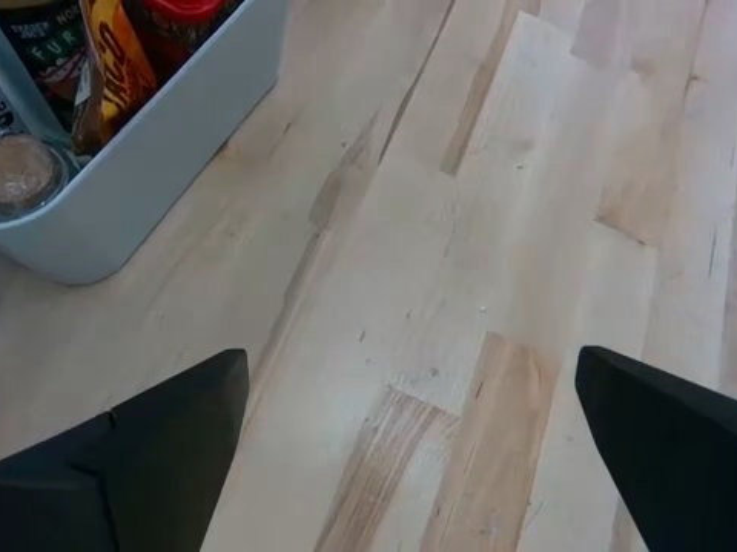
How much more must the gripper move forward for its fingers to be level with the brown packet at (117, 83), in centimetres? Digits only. 10.0
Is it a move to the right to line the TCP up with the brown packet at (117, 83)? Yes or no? No
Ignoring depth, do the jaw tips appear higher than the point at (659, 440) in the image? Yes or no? Yes
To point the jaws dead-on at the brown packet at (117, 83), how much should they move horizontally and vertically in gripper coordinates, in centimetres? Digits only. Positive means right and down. -10.4, -6.2
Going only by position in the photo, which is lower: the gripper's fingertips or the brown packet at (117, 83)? The gripper's fingertips
